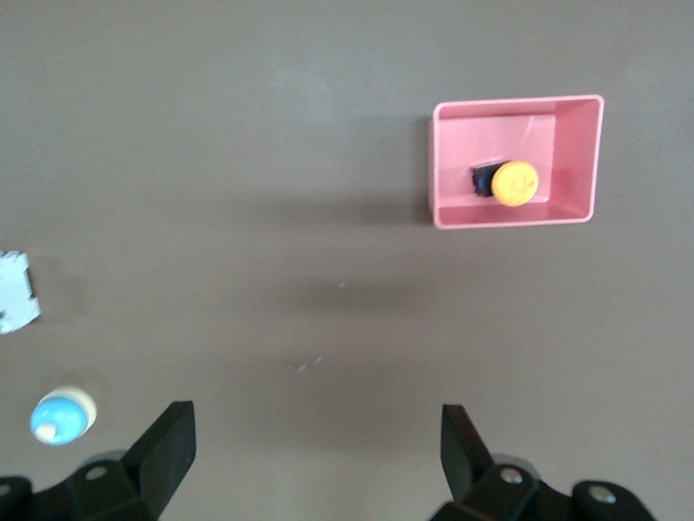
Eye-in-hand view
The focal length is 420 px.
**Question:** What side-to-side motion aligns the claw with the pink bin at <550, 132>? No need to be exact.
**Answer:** 22 cm to the right

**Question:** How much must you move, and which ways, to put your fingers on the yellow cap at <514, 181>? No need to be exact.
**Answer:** 16 cm to the right, 11 cm up, 21 cm forward

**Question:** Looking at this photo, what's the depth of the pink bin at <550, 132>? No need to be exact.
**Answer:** 43 cm

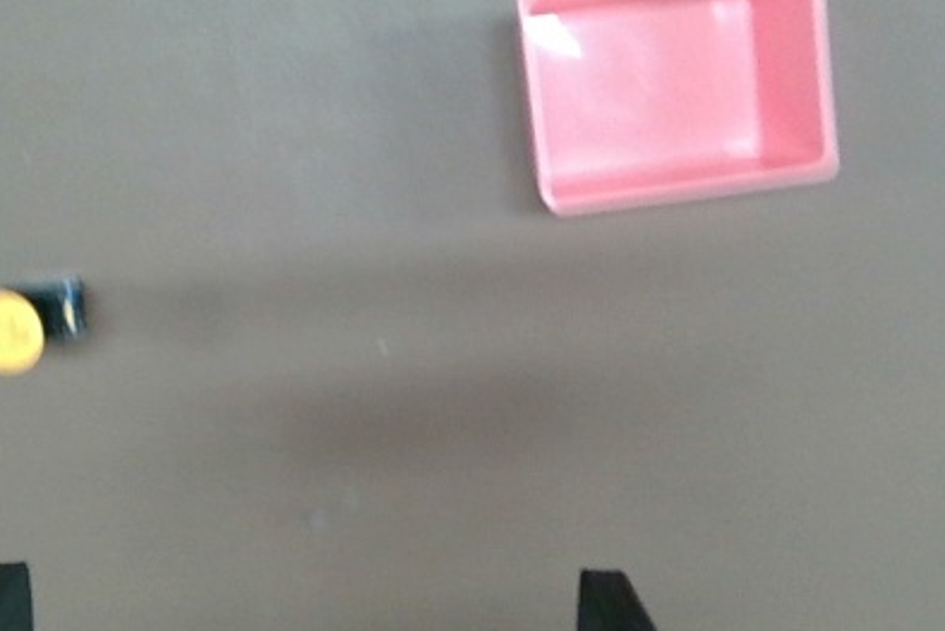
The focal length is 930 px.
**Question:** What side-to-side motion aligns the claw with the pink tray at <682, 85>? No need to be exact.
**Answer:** 18 cm to the right

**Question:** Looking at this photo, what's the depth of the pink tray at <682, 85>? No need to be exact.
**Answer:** 51 cm

